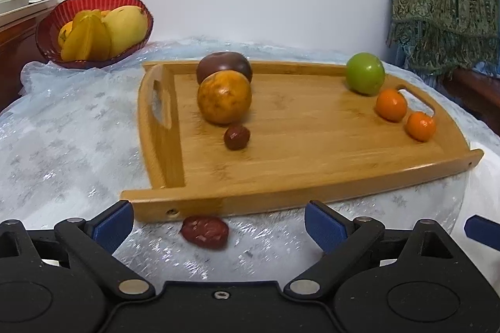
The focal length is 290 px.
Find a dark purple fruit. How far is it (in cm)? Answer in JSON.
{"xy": [219, 61], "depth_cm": 32.0}
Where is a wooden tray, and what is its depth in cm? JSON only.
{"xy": [319, 142], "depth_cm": 26.9}
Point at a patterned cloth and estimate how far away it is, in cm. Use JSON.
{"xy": [447, 8], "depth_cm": 63.0}
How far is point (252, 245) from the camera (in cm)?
18.2
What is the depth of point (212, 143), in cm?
25.8
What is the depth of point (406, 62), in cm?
65.3
